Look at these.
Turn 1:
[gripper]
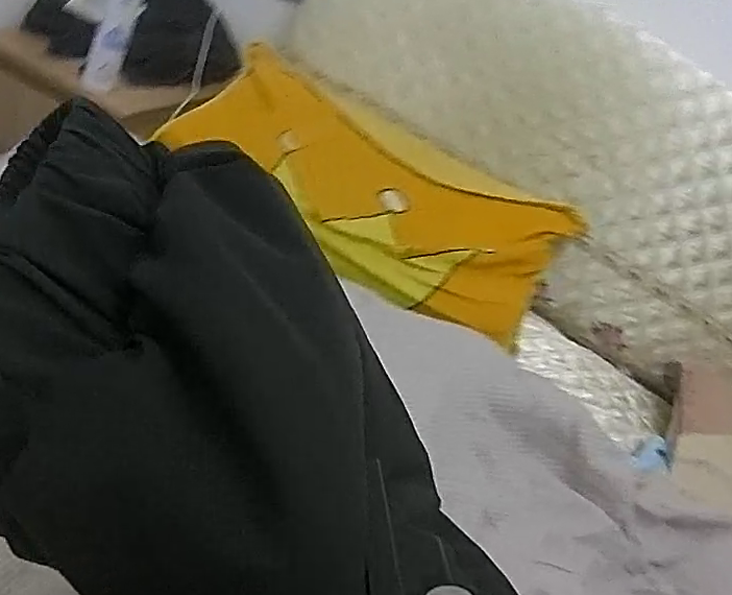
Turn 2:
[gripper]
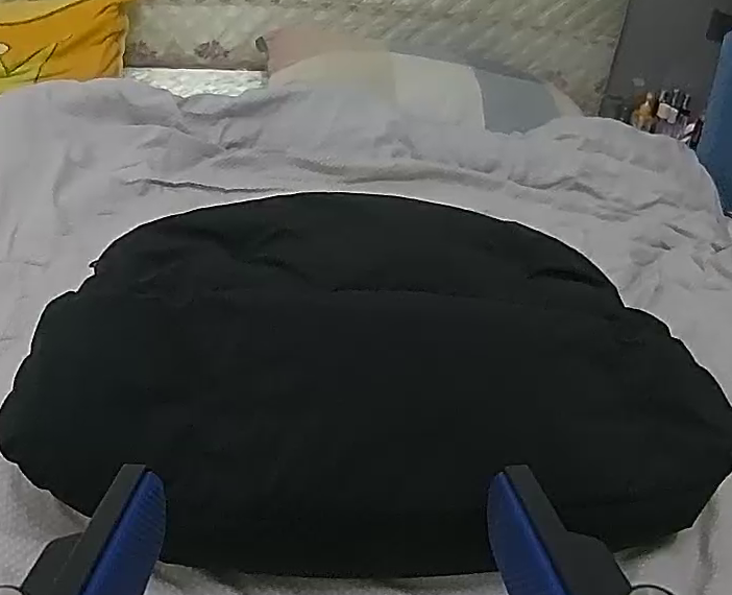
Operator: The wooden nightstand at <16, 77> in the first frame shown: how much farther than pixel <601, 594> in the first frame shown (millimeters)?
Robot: Approximately 417 millimeters
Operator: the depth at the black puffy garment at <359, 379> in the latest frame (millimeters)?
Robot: Approximately 420 millimeters
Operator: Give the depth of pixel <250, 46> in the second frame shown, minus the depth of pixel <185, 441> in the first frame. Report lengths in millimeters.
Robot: 1292 millimeters
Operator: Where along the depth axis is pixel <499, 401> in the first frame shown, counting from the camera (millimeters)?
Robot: Approximately 672 millimeters
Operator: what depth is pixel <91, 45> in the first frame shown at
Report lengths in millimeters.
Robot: Approximately 1040 millimeters
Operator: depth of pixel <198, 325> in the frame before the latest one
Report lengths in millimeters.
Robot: Approximately 79 millimeters
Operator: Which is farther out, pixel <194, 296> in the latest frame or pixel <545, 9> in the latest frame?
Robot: Pixel <545, 9> in the latest frame
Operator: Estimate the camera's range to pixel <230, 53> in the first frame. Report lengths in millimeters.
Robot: Approximately 1206 millimeters
